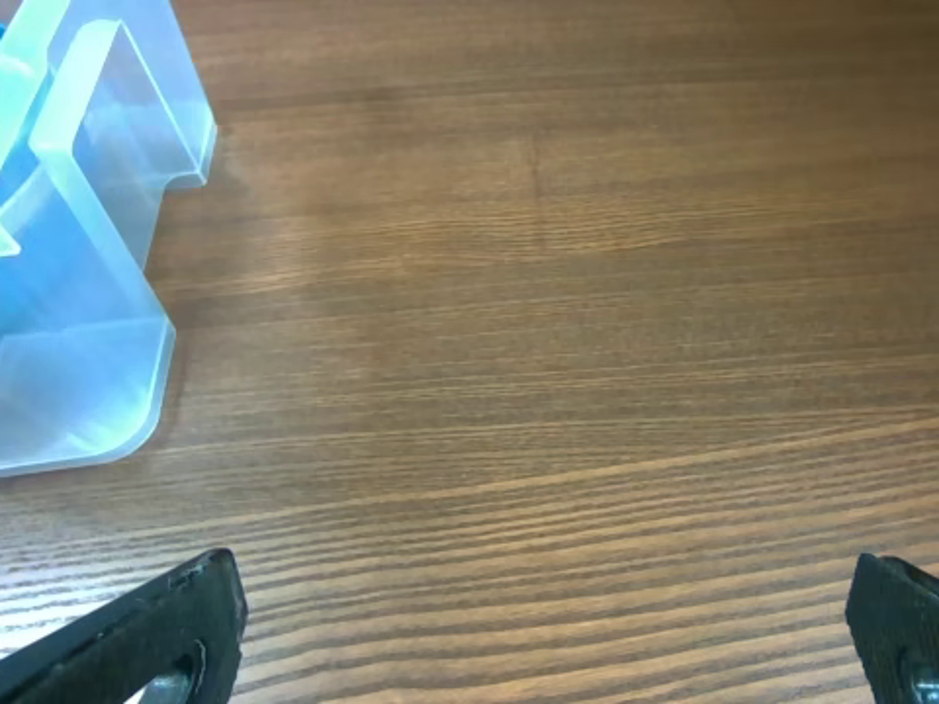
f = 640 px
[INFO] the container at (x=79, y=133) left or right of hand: left
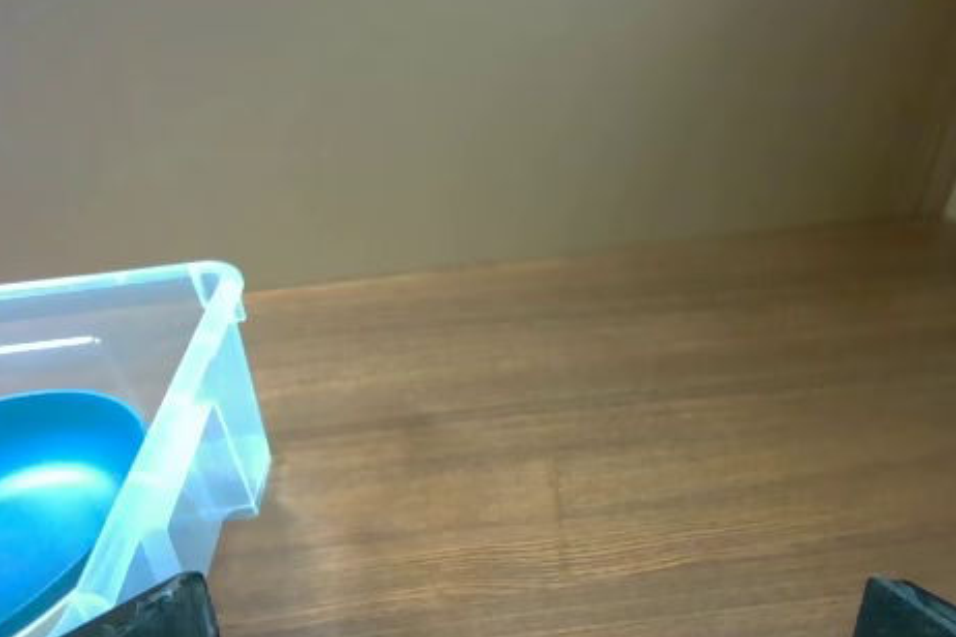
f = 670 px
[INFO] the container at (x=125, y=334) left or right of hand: left
